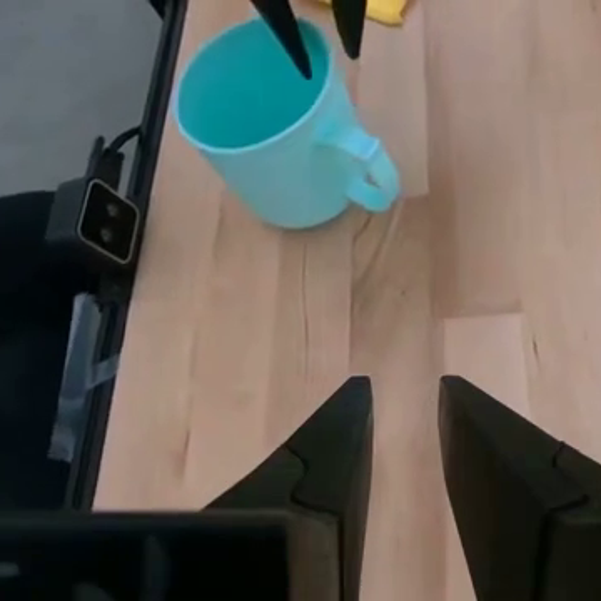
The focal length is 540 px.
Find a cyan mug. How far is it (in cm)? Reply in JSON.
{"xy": [267, 119], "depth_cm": 31.2}
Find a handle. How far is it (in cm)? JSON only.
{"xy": [374, 189], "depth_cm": 29.4}
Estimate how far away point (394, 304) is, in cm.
30.0
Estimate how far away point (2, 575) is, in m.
0.035
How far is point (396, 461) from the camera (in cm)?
26.9
